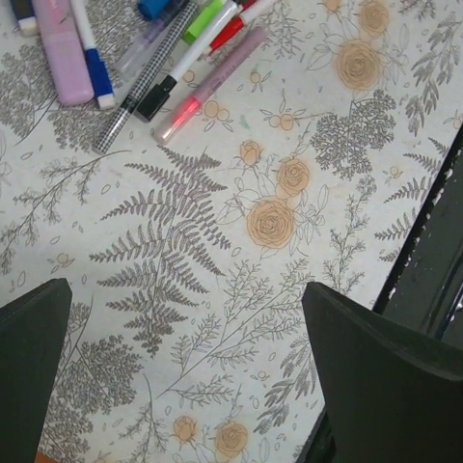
Measured against the claw, the pink pen near <63, 68> lies left.
Along the tool axis, the pink pen near <63, 68> sits beyond the tool tip by 0.182m.
